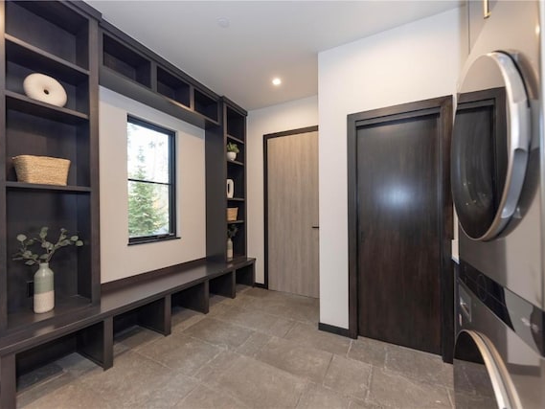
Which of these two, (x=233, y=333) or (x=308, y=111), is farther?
(x=308, y=111)

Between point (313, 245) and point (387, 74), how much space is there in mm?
2018

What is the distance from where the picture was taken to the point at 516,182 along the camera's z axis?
552 millimetres

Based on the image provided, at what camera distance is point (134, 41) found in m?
2.06

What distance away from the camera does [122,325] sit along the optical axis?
88.6 inches

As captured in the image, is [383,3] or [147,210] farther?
[147,210]

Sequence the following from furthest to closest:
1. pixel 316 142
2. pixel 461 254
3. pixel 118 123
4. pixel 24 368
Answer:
pixel 316 142 → pixel 118 123 → pixel 24 368 → pixel 461 254

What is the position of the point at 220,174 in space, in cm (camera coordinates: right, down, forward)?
(-68, -39, 323)

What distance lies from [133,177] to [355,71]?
235 cm

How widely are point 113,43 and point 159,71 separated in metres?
0.47

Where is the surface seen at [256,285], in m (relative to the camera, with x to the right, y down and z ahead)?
(-0.24, 1.18, 3.59)

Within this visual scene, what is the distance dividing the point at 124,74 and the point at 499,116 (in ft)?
8.92

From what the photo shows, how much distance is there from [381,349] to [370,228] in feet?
3.19

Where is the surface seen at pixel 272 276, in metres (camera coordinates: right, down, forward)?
(-0.01, 1.01, 3.48)

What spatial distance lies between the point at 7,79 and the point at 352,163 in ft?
8.40

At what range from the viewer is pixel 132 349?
6.40 ft

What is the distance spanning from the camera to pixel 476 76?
2.60 ft

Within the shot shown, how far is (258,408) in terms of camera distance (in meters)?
1.41

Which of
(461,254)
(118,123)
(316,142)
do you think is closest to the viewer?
(461,254)

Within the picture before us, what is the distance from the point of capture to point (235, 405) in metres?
1.42

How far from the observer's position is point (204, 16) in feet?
6.02

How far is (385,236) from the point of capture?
84.6 inches
